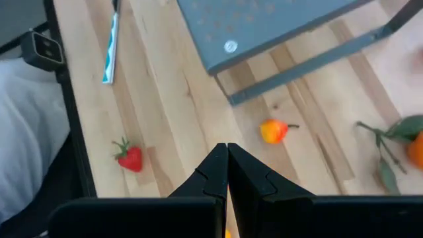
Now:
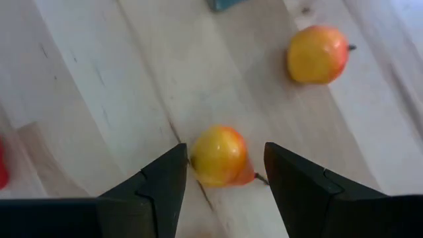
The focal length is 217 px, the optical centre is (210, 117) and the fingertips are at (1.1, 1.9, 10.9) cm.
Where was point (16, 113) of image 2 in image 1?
[147, 141]
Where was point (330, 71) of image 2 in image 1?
[276, 139]
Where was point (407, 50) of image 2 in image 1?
[328, 129]
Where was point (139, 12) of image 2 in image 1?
[200, 103]
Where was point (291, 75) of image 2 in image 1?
[263, 138]
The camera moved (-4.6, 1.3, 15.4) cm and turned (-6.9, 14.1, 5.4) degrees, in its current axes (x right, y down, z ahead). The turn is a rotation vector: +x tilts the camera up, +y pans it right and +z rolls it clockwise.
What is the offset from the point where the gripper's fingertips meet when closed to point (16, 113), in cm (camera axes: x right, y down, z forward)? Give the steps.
In image 1: (147, 141)
Lens distortion: small
Without the rotation = (147, 141) rotated by (6.9, -14.1, -5.4) degrees = (86, 125)
Disparity in x = 86 - 16 = 70 px
Pixels from centre = 86 - 210 = -124 px
Depth = (focal length * move right - pixels from centre * move ahead) / disparity = (217 * (-4.6) - (-124) * 15.4) / 70 = (-998.2 - (-1909.6)) / 70 = 911.4 / 70 = 13.0 cm
Right of the camera ~ -11.8 cm
Down from the camera ~ -0.2 cm
From the fingertips = (right, down, depth) - fingertips = (-11.8, -0.2, 13.0) - (1.1, 1.9, 10.9) = (-12.9, -2.1, 2.1) cm
Would closing now pinch that exact spot? no
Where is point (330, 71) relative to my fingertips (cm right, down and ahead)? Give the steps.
In image 1: (276, 139)
Lens distortion: small
Without the rotation = (276, 139) rotated by (6.9, -14.1, -5.4) degrees = (221, 109)
Disparity in x = 221 - 330 = -109 px
Pixels from centre = 221 - 210 = 11 px
Depth = (focal length * move right - pixels from centre * move ahead) / disparity = (217 * (-4.6) - 11 * 15.4) / (-109) = (-998.2 - 169.4) / (-109) = -1167.6 / (-109) = 10.7 cm
Right of the camera = (x - centre x) * depth / focal length = (330 - 210) * 10.7 / 217 = 5.9 cm
Down from the camera = (y - centre y) * depth / focal length = (71 - 117) * 10.7 / 217 = -2.3 cm
From the fingertips = (right, down, depth) - fingertips = (5.9, -2.3, 10.7) - (1.1, 1.9, 10.9) = (4.8, -4.2, -0.2) cm
Would closing now pinch that exact spot? no
